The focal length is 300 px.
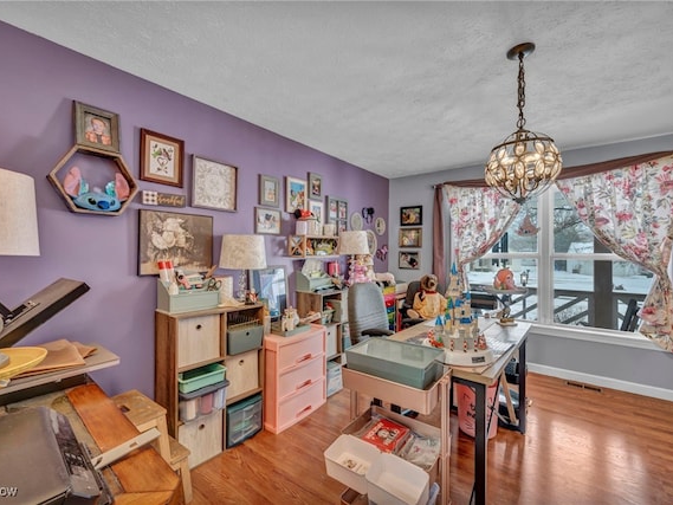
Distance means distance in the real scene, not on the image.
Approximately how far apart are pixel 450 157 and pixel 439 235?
0.97m

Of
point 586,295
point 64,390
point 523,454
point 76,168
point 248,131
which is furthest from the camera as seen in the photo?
point 586,295

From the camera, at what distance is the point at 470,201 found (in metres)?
3.66

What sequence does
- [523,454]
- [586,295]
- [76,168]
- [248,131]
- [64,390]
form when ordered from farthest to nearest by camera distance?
[586,295] → [248,131] → [523,454] → [76,168] → [64,390]

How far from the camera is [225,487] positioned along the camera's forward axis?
1.65 meters

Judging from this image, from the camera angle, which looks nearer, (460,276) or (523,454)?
(523,454)

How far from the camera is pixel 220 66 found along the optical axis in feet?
5.56

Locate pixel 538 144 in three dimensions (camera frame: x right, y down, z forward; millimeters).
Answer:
(1079, -576, 1616)

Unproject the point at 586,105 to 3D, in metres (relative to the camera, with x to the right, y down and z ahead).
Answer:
(1.81, -1.07, 2.20)

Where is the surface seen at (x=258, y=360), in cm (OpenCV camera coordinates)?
(-58, 80, 218)

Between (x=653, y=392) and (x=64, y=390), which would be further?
(x=653, y=392)

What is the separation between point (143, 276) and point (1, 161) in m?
0.82

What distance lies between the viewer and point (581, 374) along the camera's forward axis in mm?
3051

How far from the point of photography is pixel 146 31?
4.66 feet

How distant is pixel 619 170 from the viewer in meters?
2.88

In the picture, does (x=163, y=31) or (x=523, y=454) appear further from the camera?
(x=523, y=454)

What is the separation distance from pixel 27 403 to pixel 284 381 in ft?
4.61

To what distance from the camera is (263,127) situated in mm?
2519

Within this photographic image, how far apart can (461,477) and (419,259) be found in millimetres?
2675

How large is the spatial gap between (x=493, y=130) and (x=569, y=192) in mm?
1189

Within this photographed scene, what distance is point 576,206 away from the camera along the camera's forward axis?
3066mm

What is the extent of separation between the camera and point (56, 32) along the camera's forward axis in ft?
4.66

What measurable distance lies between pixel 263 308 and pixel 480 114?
2243 millimetres
